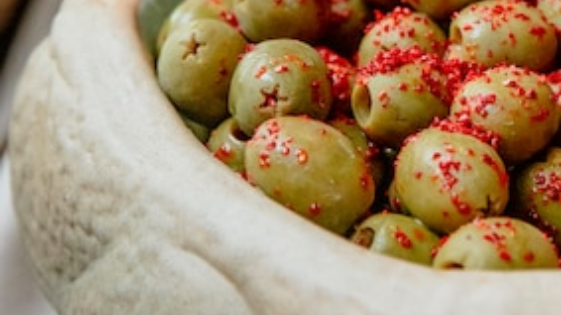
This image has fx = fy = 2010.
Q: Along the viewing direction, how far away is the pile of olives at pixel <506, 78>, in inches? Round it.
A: 16in
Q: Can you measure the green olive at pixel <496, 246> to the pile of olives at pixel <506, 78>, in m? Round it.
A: 0.05m
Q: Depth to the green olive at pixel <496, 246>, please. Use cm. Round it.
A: 38cm
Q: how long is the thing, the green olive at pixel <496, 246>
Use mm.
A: 22mm
